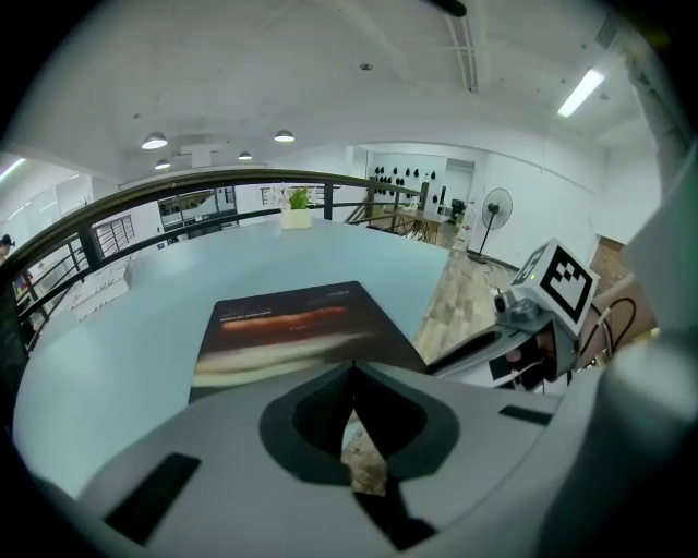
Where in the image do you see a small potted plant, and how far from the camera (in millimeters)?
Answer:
(295, 216), 579 mm
